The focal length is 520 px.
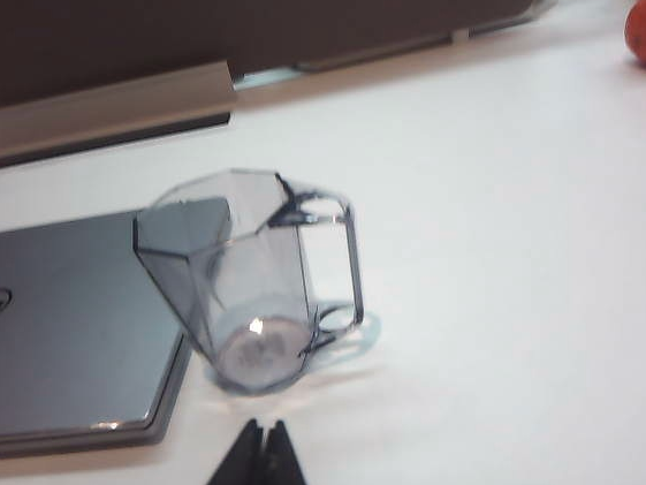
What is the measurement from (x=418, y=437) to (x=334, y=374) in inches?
2.30

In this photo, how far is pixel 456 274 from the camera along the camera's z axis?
0.33 metres

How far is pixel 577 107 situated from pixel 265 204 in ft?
1.17

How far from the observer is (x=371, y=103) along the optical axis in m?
0.61

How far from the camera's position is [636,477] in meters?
0.21

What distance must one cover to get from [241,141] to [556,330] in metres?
0.41

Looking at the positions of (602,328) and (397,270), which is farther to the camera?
(397,270)

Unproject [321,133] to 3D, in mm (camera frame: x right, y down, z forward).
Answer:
(-1, -119, 567)

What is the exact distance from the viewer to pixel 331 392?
0.905ft

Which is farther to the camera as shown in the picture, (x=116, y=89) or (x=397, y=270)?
(x=116, y=89)

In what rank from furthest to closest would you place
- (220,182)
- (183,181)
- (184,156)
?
(184,156), (183,181), (220,182)

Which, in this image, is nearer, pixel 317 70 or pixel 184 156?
pixel 184 156

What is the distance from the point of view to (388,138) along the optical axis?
0.52m

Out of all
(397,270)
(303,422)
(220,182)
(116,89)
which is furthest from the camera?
(116,89)

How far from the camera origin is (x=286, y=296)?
0.848 feet

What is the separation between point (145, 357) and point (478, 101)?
42.3 centimetres

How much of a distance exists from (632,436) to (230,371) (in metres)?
0.18

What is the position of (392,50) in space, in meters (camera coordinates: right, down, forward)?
(0.098, -0.274, 0.747)

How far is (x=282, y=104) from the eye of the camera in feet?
2.21

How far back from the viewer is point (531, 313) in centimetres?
29.4

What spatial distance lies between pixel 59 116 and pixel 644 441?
771mm

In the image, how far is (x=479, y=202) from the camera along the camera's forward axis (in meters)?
0.40

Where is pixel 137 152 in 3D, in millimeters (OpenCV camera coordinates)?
(-224, -109, 630)
